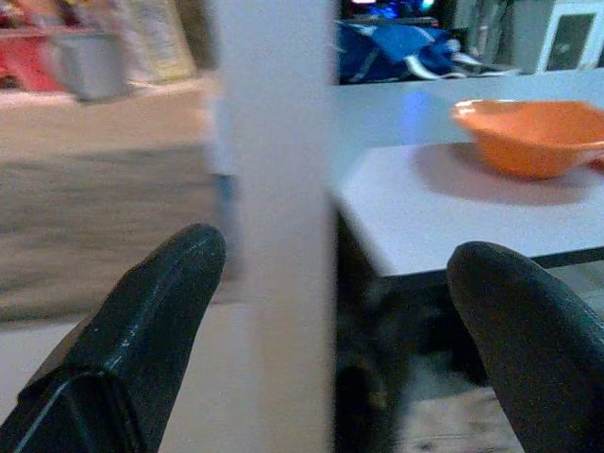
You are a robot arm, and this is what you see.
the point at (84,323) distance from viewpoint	6.4 centimetres
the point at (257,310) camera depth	43.3 centimetres
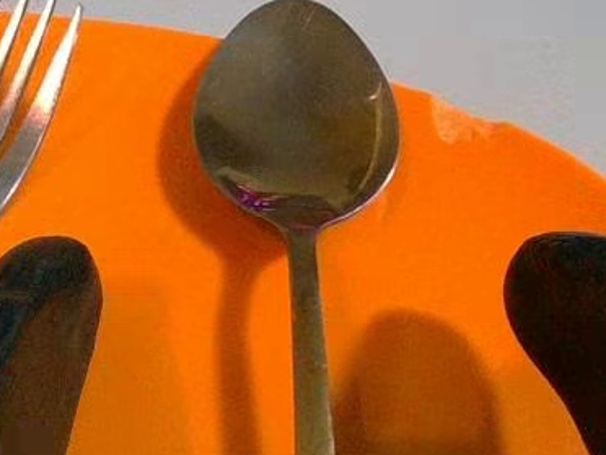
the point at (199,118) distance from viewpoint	12.7 centimetres
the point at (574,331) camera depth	8.8 centimetres
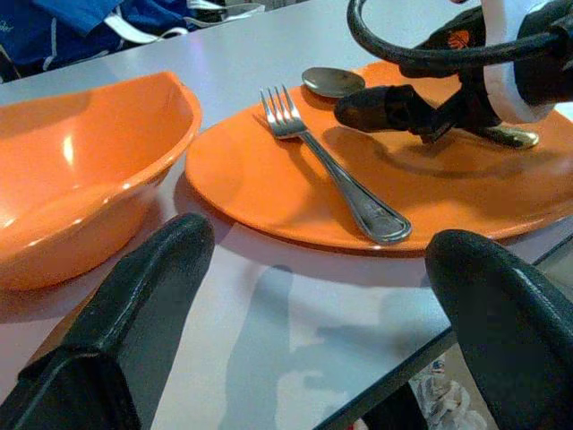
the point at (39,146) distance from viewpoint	24.0 centimetres
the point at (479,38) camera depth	16.6 centimetres
